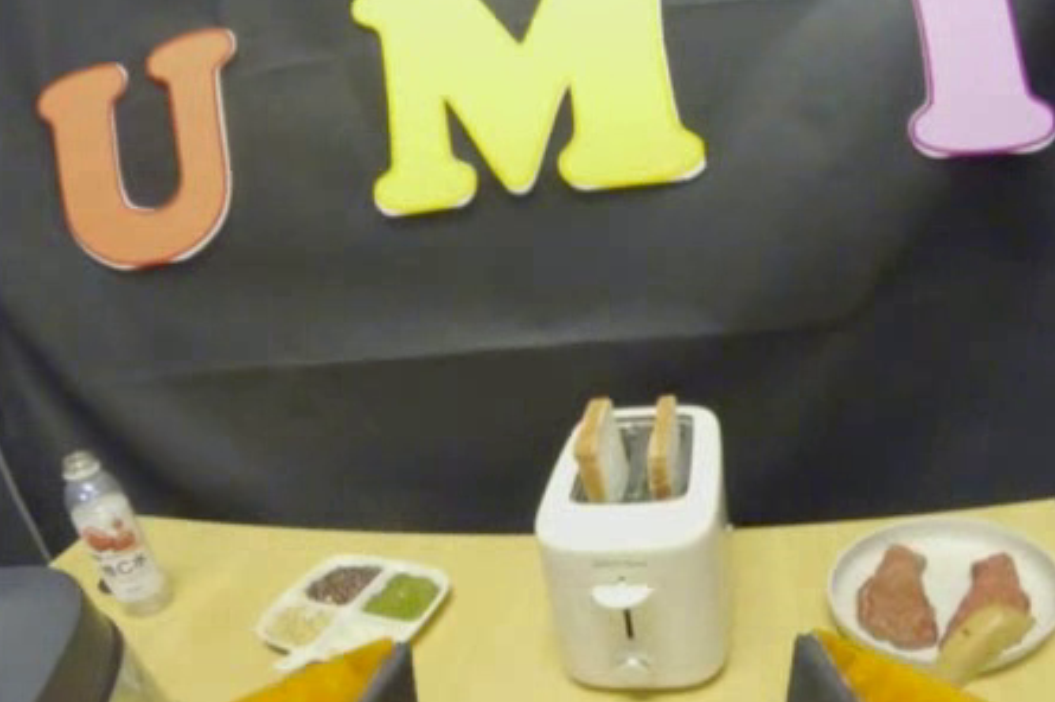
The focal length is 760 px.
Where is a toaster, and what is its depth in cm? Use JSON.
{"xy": [638, 546], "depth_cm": 48.0}
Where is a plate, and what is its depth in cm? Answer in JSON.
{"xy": [956, 539], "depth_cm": 61.3}
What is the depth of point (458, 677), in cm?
56.7
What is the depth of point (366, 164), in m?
0.799
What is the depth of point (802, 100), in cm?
72.4
